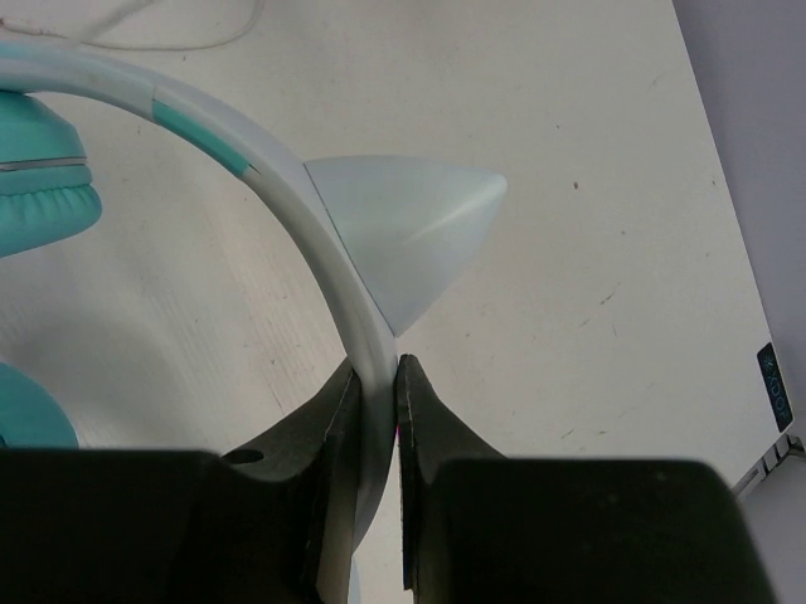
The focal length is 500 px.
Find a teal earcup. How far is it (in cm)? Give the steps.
Location: (48, 200)
Opposite edges: (50, 111), (50, 242)
Apparent size = 242 - 111 = 131 px
Actual size ≈ 3.1 cm
Depth = focal length × actual size / apparent size = 500 × 3.1 / 131 = 11.8 cm
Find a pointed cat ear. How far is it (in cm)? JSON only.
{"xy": [412, 217], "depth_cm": 11.7}
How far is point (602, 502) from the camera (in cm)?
3.3
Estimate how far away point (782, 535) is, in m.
0.552
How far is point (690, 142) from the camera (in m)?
0.529
